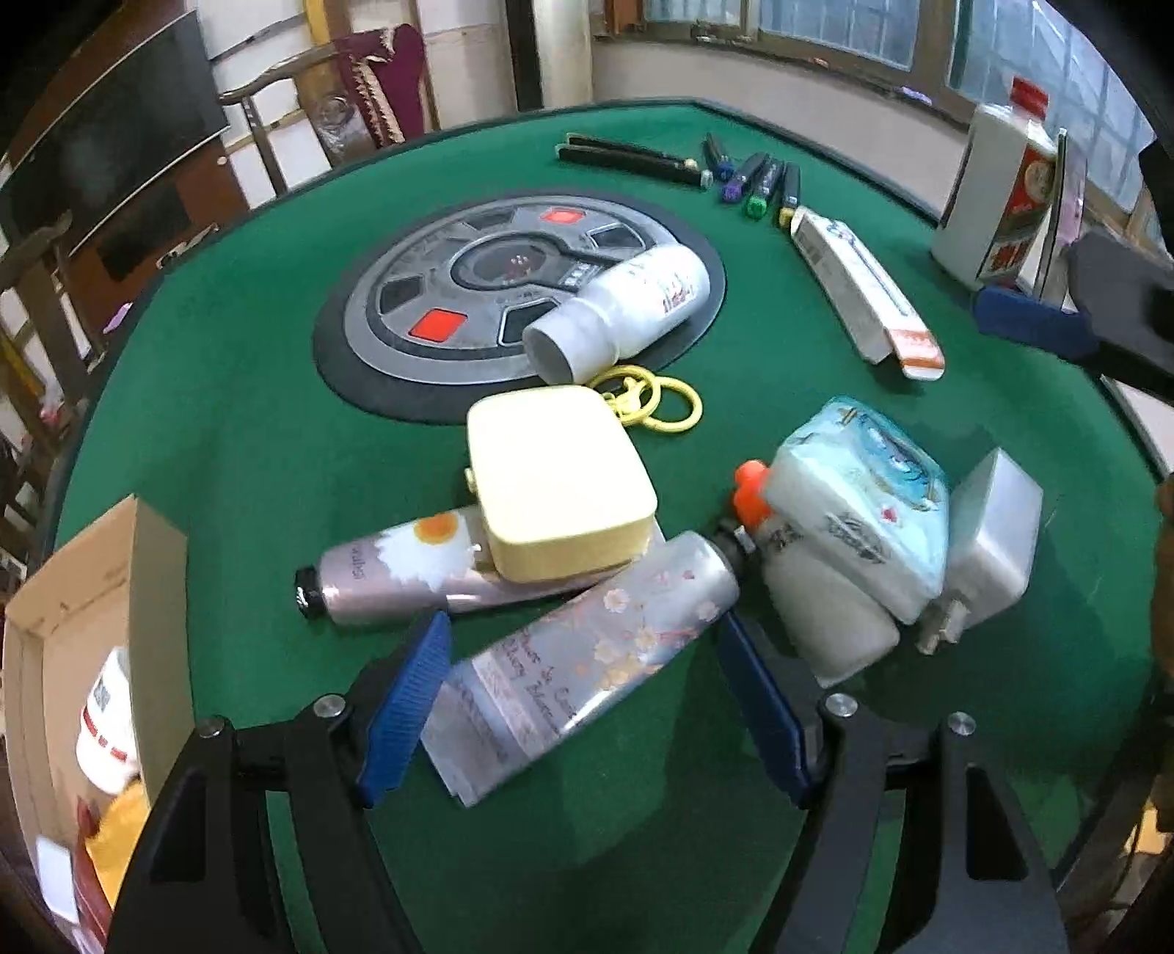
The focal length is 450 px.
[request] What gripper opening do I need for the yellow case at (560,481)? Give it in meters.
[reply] 0.045 meters
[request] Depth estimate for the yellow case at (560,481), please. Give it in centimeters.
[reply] 11.8 centimeters
